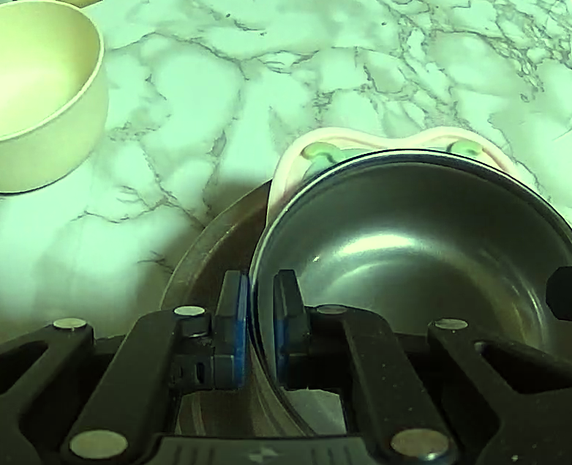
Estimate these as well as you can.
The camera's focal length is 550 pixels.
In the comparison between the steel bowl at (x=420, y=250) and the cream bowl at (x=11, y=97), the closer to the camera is the steel bowl.
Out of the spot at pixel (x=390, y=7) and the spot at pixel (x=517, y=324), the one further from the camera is the spot at pixel (x=390, y=7).
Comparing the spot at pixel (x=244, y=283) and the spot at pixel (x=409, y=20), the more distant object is the spot at pixel (x=409, y=20).
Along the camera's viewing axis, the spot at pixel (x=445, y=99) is 34.0 cm out.
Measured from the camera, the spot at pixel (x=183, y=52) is 34.2 cm away.
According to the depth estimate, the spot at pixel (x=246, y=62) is 34.1 cm from the camera.
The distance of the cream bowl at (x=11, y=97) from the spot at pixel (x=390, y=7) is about 28.2 cm.
